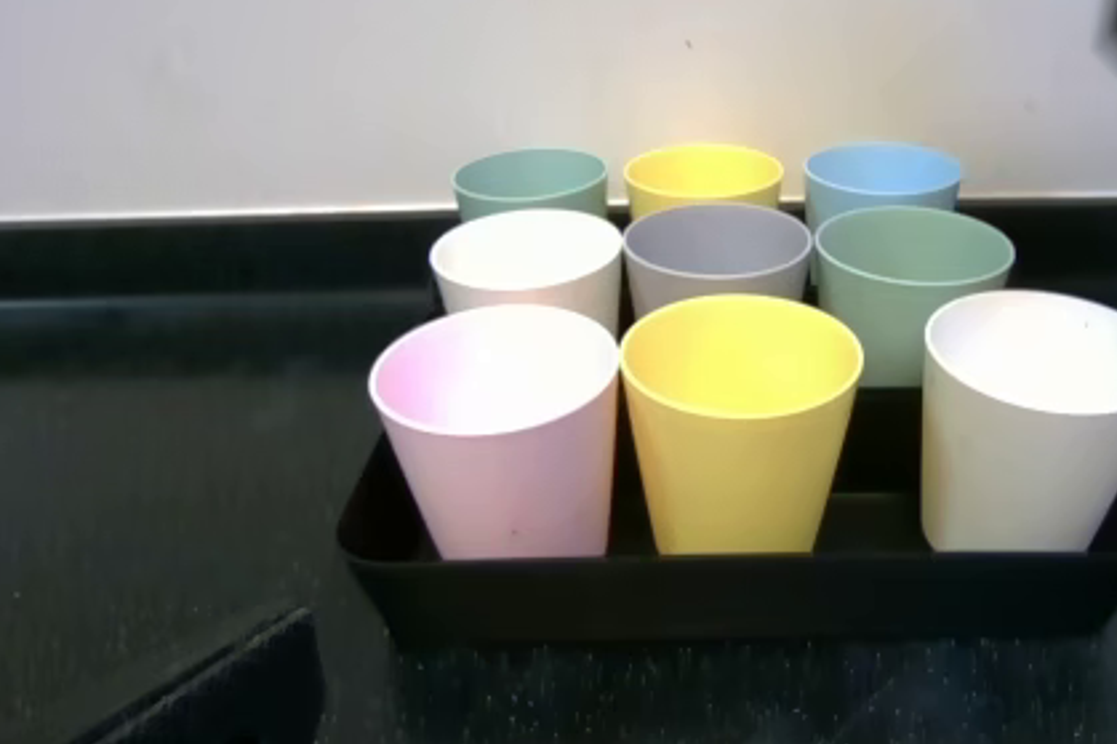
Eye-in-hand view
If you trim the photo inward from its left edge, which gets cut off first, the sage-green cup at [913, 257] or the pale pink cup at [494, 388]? the pale pink cup
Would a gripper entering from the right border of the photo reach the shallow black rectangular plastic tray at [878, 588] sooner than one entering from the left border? yes
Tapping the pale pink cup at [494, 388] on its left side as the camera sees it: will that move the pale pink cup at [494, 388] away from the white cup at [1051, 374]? no
